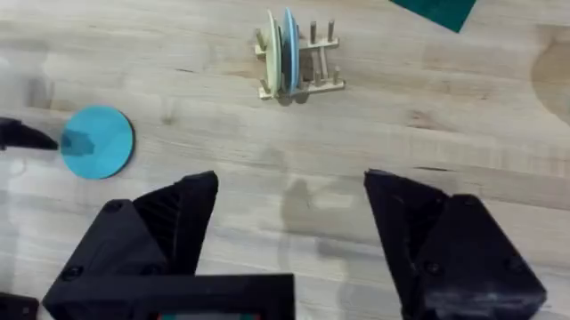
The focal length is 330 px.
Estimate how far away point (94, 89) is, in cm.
52.1
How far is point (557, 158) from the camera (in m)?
0.47
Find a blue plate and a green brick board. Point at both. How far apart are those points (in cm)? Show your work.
Blue plate: at (98, 137), depth ≈ 50.8 cm
Green brick board: at (446, 12), depth ≈ 49.8 cm
Difference across the image ≈ 57.1 cm
Depth difference = 50.8 − 49.8 = 1.0 cm
Distance = √(difference across the image² + depth difference²) = √(57.1² + 1.0²) = 57.1 cm
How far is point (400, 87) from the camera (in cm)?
49.3
